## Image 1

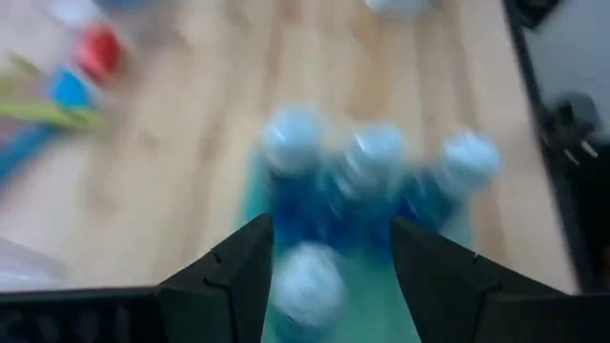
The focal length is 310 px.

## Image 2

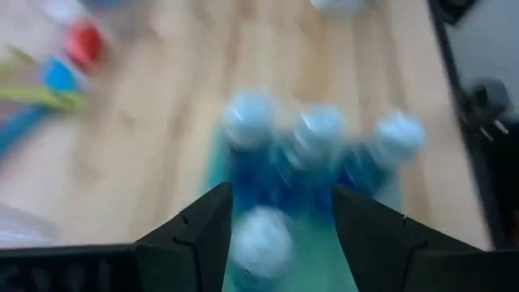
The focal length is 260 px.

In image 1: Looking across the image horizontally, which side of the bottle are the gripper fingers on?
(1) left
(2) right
(1) left

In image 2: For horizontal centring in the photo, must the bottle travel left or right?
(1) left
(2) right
(1) left

